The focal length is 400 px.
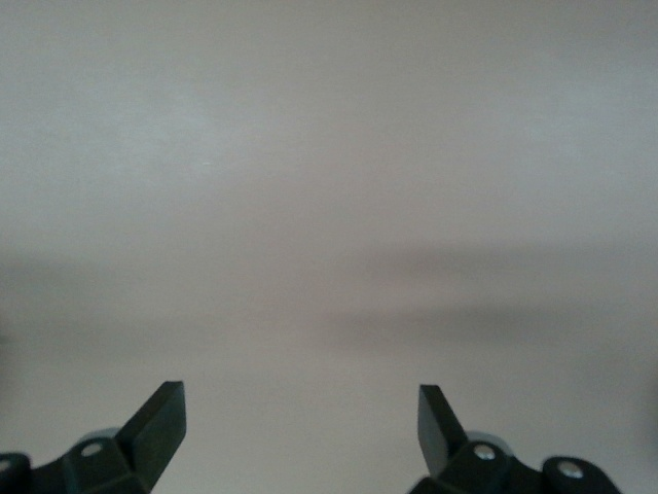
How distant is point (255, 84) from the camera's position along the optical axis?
0.40 m

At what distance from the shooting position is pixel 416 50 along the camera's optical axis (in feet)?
1.28

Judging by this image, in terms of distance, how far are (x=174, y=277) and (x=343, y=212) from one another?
196 millimetres

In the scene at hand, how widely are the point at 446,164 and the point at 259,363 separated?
0.30 m

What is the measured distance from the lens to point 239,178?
411 mm

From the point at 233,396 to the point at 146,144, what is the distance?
29.1 centimetres

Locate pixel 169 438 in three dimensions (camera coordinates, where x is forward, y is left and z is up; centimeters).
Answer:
(13.5, 5.6, -6.5)

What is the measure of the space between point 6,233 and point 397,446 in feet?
1.62

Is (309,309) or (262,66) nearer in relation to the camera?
(262,66)

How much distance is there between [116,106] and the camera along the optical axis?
40.0 cm

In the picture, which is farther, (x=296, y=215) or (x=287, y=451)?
(x=287, y=451)

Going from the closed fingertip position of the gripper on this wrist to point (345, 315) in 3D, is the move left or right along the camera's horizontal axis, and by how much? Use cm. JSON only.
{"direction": "right", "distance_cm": 2.6}

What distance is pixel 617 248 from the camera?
422mm

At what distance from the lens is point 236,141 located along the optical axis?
405 mm

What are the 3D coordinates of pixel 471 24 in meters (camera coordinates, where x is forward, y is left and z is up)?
(0.385, -0.137, 0.219)

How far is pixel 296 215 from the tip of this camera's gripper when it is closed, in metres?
0.27

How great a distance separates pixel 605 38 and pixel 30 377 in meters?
0.71

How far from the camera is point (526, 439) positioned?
0.46 meters

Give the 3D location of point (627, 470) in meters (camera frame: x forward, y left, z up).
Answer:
(0.467, -0.350, -0.262)

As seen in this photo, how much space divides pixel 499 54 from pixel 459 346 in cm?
30.6

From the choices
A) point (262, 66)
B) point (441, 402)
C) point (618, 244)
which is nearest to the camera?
point (441, 402)

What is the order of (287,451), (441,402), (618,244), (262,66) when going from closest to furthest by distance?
(441,402) → (262,66) → (618,244) → (287,451)

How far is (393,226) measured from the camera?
41.8 centimetres

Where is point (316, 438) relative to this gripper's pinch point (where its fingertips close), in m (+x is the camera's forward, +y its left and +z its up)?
(0.298, 0.007, -0.162)

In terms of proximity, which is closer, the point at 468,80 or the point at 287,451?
the point at 468,80

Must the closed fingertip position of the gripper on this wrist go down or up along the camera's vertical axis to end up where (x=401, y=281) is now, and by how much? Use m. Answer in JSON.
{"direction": "up", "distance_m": 0.024}

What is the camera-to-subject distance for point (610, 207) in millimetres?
414
